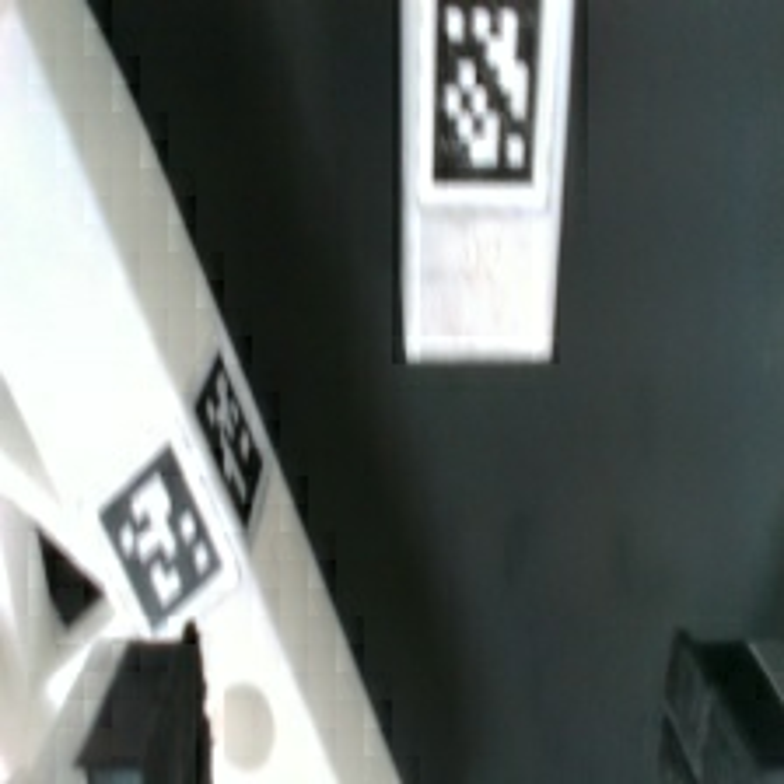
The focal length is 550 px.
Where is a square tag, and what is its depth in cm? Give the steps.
Pixel: (159, 537)
Opposite edges: (121, 556), (201, 521)
Apparent span = √((201 - 121)² + (556 - 521)²) = 87 px
True span ≈ 1.8 cm
Depth = focal length · true span / apparent span = 550 · 1.8 / 87 = 11.4 cm
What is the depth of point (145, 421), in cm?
11.5
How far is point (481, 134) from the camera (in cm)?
10.5
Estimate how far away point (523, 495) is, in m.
0.157
